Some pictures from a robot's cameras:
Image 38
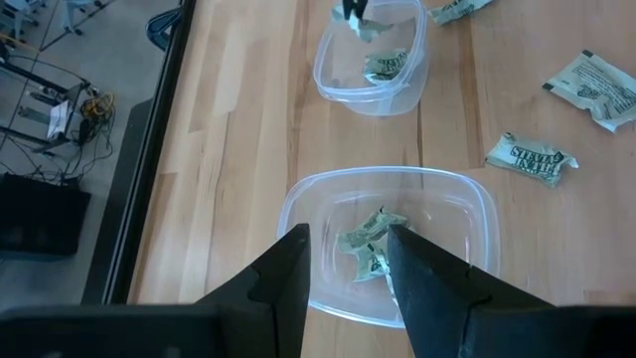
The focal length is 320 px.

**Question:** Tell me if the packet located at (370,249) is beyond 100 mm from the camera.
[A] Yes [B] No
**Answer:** [A]

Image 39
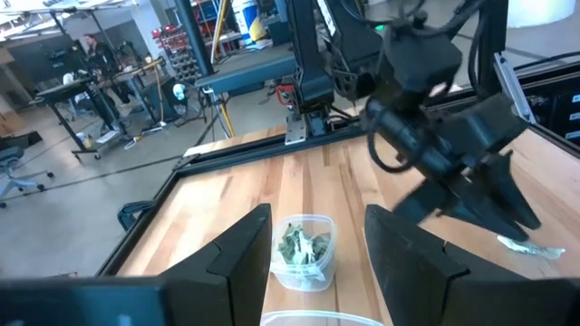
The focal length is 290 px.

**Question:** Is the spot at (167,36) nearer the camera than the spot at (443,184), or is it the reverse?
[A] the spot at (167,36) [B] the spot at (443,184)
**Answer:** [B]

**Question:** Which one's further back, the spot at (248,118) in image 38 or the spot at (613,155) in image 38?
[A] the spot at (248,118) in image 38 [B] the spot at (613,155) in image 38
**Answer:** [A]

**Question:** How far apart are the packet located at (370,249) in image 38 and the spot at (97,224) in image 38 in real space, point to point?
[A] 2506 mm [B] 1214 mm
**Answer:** [A]

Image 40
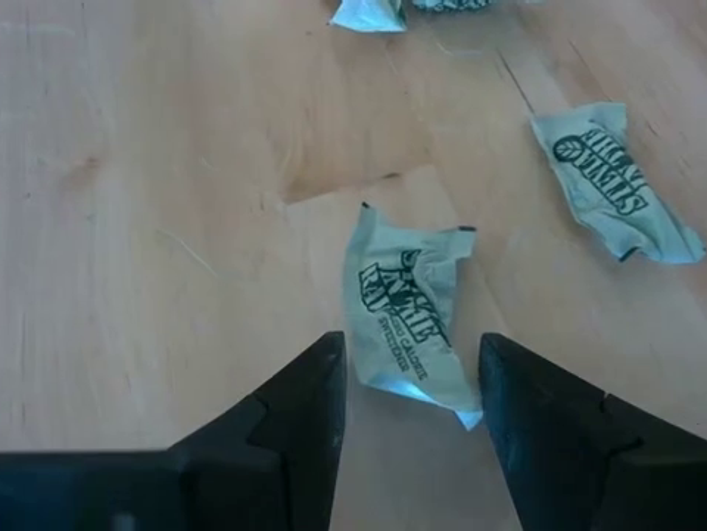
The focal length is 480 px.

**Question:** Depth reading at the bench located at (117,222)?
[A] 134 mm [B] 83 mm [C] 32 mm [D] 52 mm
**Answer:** [A]

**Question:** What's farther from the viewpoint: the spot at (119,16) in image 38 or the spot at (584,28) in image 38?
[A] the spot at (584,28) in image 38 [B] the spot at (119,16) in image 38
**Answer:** [B]

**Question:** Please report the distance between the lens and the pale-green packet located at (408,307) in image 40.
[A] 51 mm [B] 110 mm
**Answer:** [B]

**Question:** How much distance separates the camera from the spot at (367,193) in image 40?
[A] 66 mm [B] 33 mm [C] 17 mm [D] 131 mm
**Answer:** [D]

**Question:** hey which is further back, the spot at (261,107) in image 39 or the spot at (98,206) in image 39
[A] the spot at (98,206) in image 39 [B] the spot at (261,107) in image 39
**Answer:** [B]

